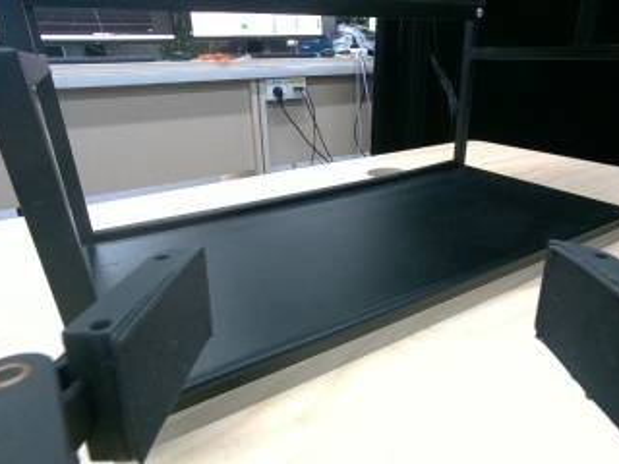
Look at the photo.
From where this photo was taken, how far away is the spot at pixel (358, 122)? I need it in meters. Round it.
That's 1.69 m.
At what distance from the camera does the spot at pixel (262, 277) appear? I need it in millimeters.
The camera is 227 mm from the spot at pixel (262, 277).
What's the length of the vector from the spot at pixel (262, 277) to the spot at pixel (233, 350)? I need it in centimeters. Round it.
Close to 6 cm.
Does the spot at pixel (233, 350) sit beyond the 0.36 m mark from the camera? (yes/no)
no
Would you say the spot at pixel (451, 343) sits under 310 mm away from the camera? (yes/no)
yes
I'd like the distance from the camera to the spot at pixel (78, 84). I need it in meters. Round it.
Approximately 1.18 m.
